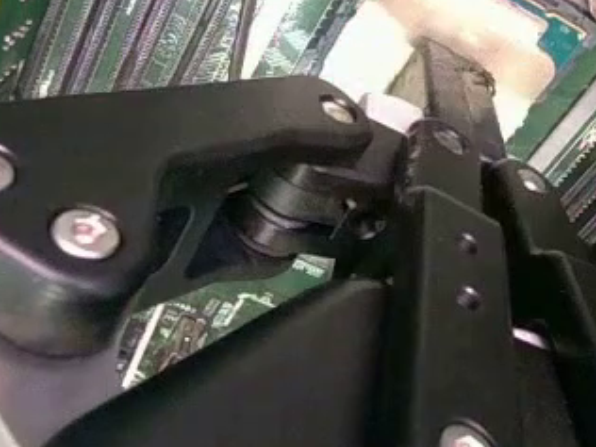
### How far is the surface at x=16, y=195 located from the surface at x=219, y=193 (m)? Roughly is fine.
0.03

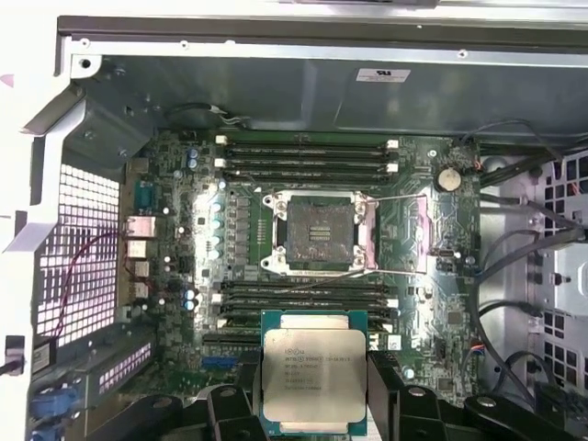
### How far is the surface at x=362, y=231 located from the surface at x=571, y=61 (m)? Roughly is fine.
0.18

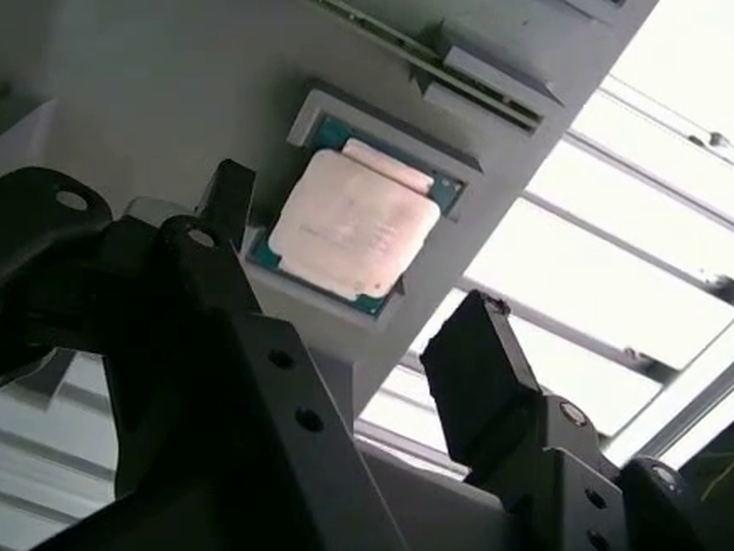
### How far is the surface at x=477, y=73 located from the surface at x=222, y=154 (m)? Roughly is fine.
0.08

